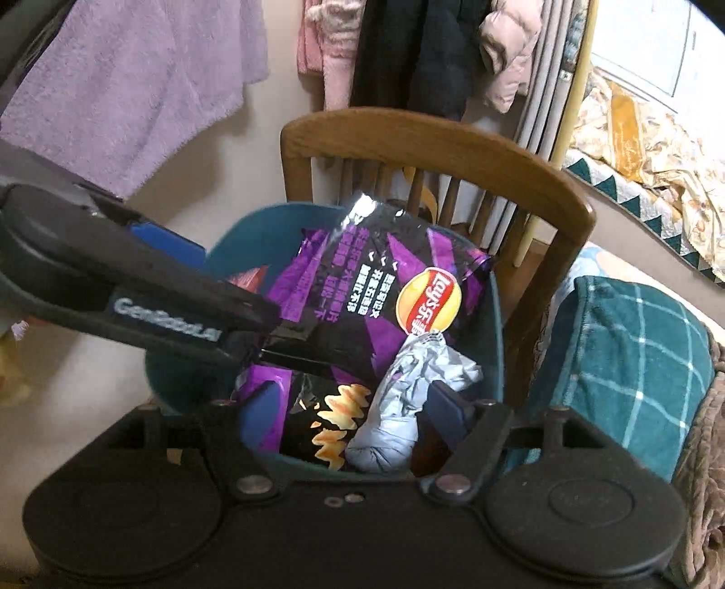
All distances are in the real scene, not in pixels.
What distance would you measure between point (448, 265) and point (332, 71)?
2.927 ft

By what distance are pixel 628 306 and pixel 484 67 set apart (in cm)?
71.6

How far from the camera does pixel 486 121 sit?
1.066 m

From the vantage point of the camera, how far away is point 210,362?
0.336ft

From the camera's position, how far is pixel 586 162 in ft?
3.271

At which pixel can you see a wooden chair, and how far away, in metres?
(431,141), 0.404 metres

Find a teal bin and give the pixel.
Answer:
(190, 363)

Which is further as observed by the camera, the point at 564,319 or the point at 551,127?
the point at 551,127

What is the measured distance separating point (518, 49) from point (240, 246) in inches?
34.34

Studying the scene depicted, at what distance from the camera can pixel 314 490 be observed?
56 millimetres

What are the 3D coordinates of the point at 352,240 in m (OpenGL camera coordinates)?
(-0.002, 0.042, -0.214)

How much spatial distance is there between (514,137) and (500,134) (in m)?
0.092

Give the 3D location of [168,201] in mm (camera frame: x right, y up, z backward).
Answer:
(-433, 242, -667)

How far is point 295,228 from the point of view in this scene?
12.33 inches

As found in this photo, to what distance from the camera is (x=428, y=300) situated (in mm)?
243

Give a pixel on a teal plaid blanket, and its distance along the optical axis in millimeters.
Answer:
[635, 363], 339 millimeters

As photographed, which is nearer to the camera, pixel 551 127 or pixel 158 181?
pixel 158 181

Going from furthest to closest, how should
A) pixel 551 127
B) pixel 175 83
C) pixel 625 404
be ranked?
pixel 551 127 → pixel 175 83 → pixel 625 404

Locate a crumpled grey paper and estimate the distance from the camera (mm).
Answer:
(408, 399), 218 mm

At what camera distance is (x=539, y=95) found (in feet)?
2.696

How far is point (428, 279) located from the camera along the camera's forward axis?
0.237 m
